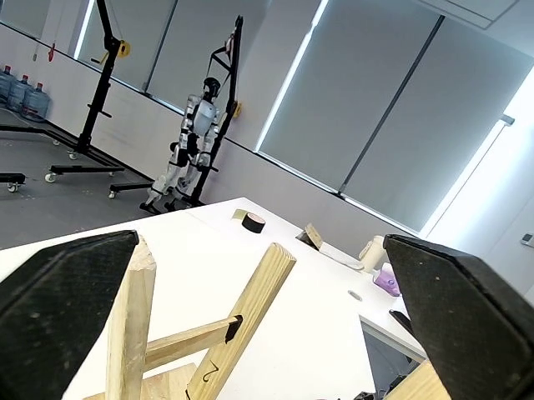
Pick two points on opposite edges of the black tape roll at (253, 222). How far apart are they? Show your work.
True span ≈ 8.8 cm
Edge pixels: (243, 218), (263, 227)
Apparent span = √((263 − 243)² + (227 − 218)²) = 22 px
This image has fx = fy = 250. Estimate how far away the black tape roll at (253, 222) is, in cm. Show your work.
Depth = focal length × true span ÷ apparent span = 250 × 8.8 ÷ 22 = 100.0 cm
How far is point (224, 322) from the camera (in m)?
0.224
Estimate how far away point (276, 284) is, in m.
0.227
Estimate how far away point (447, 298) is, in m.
0.063
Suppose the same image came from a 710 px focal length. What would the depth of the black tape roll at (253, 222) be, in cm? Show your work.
Depth = focal length × true span ÷ apparent span = 710 × 8.8 ÷ 22 = 284.0 cm
